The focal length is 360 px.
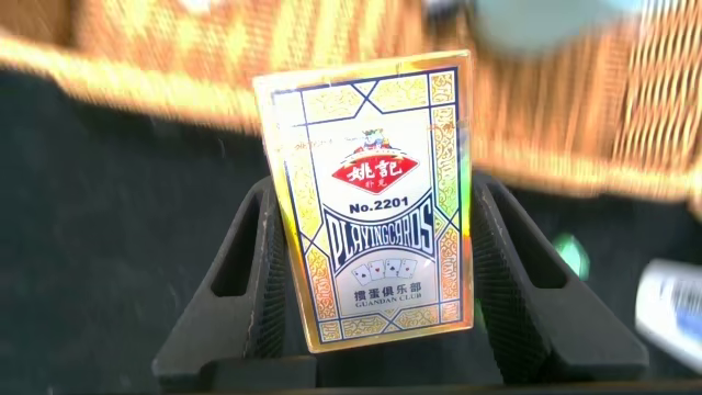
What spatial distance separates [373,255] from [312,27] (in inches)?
7.22

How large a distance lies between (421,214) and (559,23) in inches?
5.93

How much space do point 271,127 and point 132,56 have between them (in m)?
0.182

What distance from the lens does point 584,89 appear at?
262 millimetres

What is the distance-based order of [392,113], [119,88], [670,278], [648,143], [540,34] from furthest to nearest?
[670,278] > [648,143] > [540,34] > [119,88] > [392,113]

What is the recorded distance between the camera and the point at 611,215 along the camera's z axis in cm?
27.0

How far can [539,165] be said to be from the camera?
0.639ft

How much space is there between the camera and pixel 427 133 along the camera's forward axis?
96mm

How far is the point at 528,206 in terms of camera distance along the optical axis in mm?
263

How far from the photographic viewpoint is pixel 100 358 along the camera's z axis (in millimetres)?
224

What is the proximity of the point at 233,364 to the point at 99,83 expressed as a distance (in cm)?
15.9

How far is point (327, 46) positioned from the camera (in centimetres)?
23.6

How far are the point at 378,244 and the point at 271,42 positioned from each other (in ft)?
0.587

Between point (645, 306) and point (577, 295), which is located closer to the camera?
point (577, 295)

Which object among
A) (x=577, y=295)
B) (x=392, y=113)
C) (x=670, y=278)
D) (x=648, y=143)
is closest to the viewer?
(x=577, y=295)

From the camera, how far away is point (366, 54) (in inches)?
9.44

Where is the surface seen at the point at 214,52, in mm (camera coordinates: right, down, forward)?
(-83, -92, 226)

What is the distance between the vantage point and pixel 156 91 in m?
0.170

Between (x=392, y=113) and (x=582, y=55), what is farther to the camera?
(x=582, y=55)

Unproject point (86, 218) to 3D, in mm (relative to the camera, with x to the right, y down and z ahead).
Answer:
(-165, 14, 224)

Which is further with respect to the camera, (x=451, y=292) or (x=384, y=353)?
(x=384, y=353)

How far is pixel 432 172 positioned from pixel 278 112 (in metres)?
0.045

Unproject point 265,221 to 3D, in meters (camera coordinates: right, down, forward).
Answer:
(-0.020, 0.007, 0.093)
